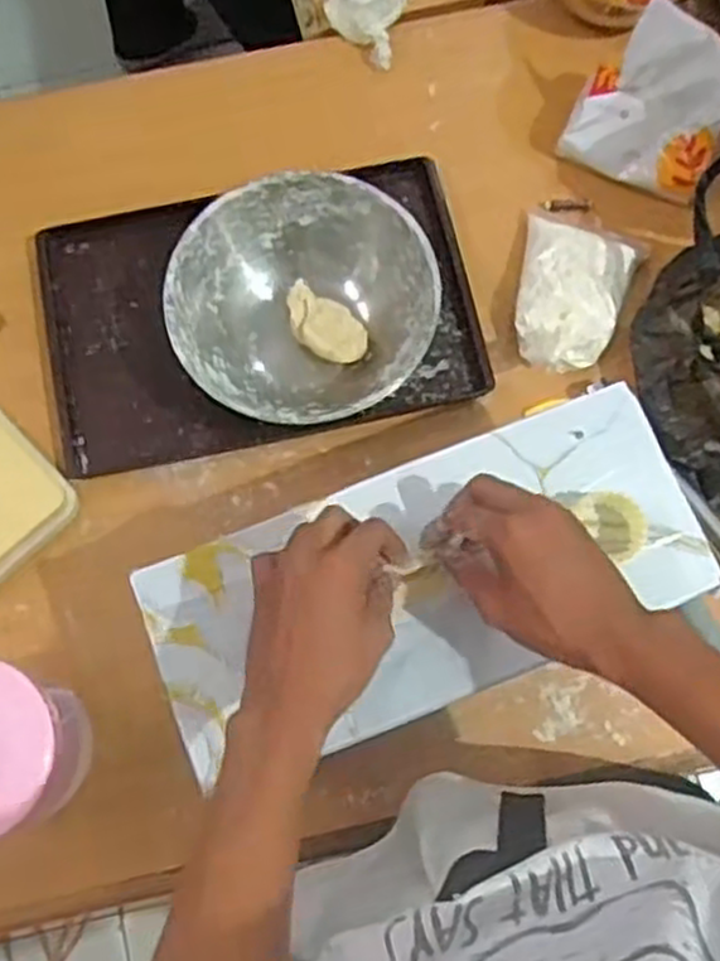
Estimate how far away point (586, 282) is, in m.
0.781
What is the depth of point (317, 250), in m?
0.733
